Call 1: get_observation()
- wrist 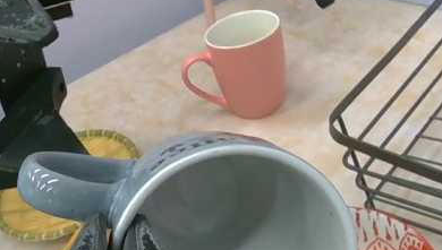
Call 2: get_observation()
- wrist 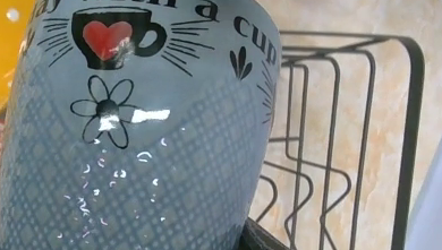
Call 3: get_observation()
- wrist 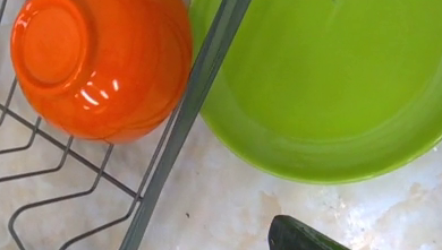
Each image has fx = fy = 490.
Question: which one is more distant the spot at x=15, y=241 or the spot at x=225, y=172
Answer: The spot at x=15, y=241

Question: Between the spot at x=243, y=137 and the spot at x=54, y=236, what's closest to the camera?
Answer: The spot at x=243, y=137

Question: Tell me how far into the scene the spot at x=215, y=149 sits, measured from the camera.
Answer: 30.7 centimeters

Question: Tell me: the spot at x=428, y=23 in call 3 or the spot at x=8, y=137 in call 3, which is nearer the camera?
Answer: The spot at x=428, y=23 in call 3

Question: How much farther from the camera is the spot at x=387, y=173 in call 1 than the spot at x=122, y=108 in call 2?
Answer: 38.7 centimeters

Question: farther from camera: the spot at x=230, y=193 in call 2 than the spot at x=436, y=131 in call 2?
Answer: No

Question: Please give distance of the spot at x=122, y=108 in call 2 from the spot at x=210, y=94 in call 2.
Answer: 1.8 centimeters

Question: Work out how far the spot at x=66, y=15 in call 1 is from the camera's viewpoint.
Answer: 34.2 centimeters

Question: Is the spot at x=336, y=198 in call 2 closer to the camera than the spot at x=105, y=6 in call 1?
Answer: Yes

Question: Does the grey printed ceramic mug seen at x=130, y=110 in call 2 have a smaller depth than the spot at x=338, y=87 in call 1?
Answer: Yes

